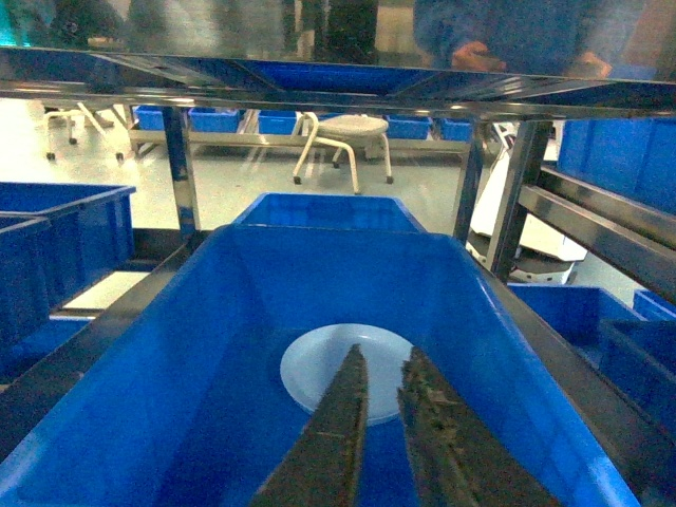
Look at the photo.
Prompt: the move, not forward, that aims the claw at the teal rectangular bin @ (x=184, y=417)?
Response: Translate 7in left and 11in down.

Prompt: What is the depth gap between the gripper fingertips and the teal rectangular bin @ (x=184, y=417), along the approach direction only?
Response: Something like 9in.

